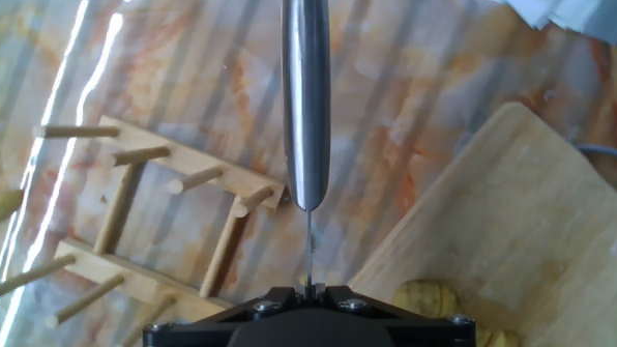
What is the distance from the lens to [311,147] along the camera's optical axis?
0.156 metres

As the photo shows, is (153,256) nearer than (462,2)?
No

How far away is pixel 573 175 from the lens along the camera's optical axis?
350mm

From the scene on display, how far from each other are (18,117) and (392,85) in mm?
311

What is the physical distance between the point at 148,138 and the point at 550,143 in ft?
1.033

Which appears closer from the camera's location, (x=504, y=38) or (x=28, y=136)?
(x=504, y=38)

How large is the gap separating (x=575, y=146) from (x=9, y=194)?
1.513ft

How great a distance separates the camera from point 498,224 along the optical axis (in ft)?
1.173

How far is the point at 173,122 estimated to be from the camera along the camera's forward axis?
38.6cm

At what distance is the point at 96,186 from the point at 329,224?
0.197m

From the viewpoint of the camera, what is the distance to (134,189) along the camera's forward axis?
0.395 m

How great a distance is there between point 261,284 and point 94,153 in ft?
0.577

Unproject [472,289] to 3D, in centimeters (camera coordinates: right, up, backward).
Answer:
(12.8, -9.0, -36.4)

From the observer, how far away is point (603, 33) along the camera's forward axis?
1.159ft

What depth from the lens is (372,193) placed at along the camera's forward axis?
0.380 meters

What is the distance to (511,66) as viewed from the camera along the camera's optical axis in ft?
1.183

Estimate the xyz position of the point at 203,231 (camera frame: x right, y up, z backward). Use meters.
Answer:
(-0.088, -0.048, -0.394)

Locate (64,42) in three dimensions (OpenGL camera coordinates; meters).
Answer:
(-0.198, 0.106, -0.385)

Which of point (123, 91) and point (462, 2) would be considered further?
point (123, 91)

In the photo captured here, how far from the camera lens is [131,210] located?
39.7cm

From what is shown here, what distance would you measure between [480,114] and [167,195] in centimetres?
26.3
